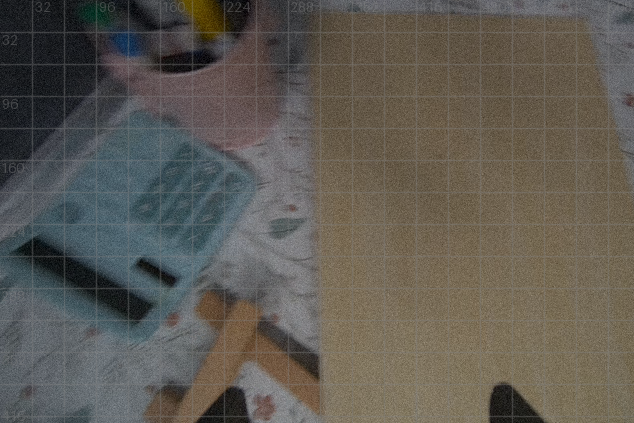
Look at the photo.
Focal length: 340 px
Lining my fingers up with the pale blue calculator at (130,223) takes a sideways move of 179 mm to the left.
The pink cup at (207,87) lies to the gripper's left.
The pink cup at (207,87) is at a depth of 205 mm.
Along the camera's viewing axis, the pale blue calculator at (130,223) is 257 mm out.
